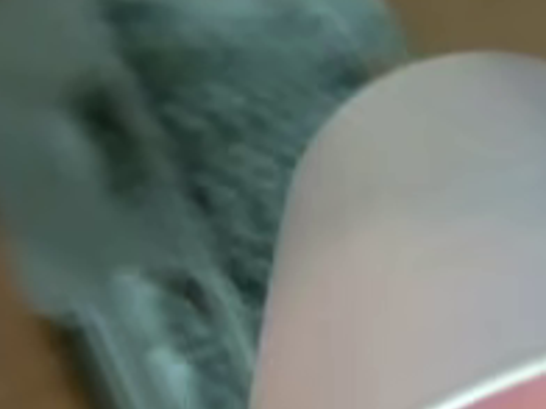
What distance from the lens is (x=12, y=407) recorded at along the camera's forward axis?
1.394ft

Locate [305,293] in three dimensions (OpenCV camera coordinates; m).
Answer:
(0.003, 0.010, 0.100)

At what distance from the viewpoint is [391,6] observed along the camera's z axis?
3.044 ft

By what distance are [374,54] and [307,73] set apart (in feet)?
0.341

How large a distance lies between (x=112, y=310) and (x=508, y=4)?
0.597 meters

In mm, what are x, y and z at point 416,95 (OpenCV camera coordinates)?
(20, -16, 131)

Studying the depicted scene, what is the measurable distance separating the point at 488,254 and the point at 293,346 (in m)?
0.022

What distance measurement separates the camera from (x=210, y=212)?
1.936ft

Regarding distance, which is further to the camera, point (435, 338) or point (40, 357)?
point (40, 357)

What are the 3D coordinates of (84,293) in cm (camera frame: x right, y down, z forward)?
(-9.2, 4.3, 44.2)

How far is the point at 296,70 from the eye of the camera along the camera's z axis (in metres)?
0.741

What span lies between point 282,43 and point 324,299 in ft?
2.101

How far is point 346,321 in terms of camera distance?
8.7cm

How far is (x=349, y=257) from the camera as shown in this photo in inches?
3.86

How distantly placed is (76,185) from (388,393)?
37.7cm

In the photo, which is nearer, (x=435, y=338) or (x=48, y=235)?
(x=435, y=338)

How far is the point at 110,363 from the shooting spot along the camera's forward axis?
1.459ft

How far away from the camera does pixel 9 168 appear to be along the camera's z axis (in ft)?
1.465

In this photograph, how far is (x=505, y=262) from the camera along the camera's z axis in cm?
8.1

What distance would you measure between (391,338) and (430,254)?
12mm
